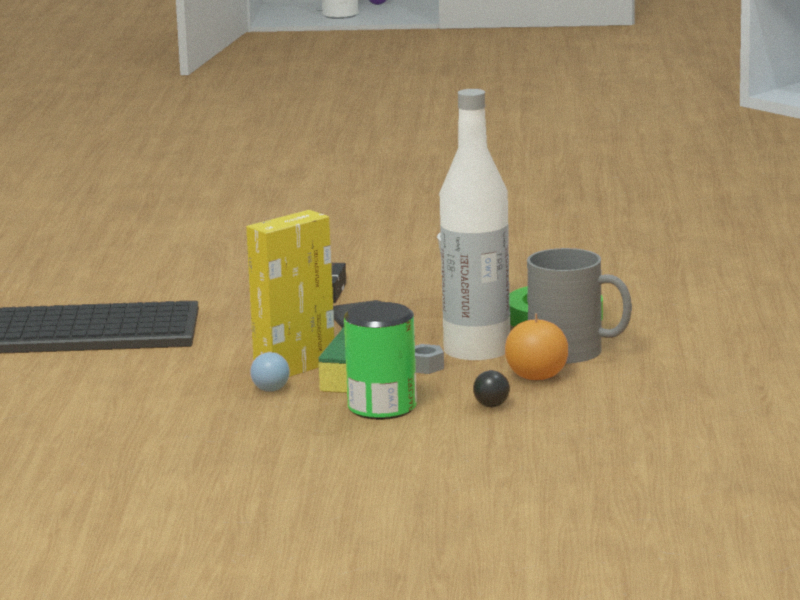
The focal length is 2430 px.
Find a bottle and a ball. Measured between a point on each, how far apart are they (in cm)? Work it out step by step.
Bottle: at (474, 242), depth ~ 269.5 cm
Ball: at (491, 388), depth ~ 257.7 cm
Difference in the image plane ~ 15.8 cm
Depth difference = 269.5 - 257.7 = 11.8 cm
Distance = sqrt(difference in the image plane**2 + depth difference**2) = sqrt(15.8**2 + 11.8**2) = 19.7 cm
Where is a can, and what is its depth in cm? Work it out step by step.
Pixel: (380, 360)
Opposite edges: (378, 302), (383, 419)
Size in the image = sqrt((383 - 378)**2 + (419 - 302)**2) = 117 px
Actual size ~ 12.5 cm
Depth = focal length * actual size / size in the image = 2430 * 12.5 / 117 = 259.6 cm
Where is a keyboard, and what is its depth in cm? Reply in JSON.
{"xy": [98, 326], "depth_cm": 283.8}
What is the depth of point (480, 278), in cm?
270.9
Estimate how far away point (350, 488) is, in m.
2.403
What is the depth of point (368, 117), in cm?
379.1
